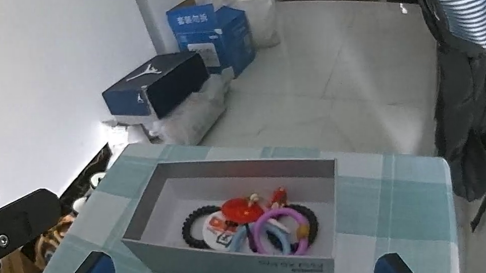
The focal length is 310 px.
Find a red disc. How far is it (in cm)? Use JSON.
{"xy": [241, 211], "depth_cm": 30.5}
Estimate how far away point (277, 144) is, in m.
1.05
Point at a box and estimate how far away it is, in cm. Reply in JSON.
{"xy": [177, 188], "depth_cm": 34.0}
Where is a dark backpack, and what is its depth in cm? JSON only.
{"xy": [485, 84], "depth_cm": 31.0}
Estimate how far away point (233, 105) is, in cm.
128.1
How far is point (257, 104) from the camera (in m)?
1.25
